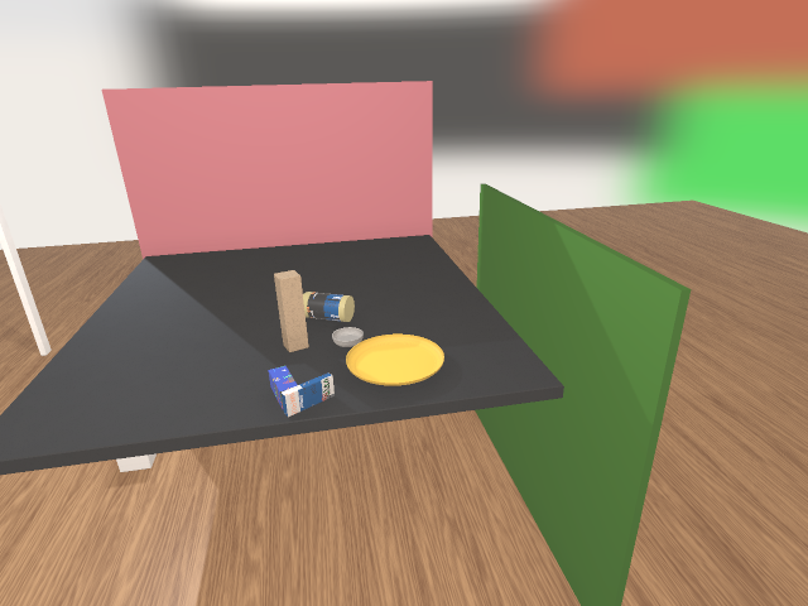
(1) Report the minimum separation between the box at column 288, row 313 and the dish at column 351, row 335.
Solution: 5 centimetres.
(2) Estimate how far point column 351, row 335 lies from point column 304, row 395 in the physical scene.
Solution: 29 centimetres.
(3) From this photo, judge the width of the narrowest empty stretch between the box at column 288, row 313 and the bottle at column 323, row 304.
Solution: 9 centimetres.
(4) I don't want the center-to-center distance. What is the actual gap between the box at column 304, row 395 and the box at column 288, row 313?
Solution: 20 centimetres.
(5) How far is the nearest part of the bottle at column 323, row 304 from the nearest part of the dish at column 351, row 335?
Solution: 5 centimetres.
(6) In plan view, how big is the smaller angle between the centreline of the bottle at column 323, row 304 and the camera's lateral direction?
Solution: 17 degrees.
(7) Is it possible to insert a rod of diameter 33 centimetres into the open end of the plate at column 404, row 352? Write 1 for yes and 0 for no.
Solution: 0
